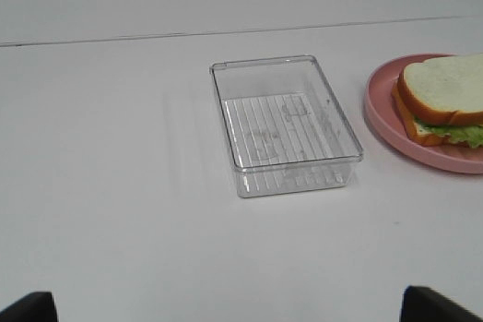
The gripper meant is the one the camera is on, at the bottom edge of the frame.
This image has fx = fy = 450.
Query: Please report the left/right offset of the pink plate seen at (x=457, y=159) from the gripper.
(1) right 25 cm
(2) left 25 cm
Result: 1
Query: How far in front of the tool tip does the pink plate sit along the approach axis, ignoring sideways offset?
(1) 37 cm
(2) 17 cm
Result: 1
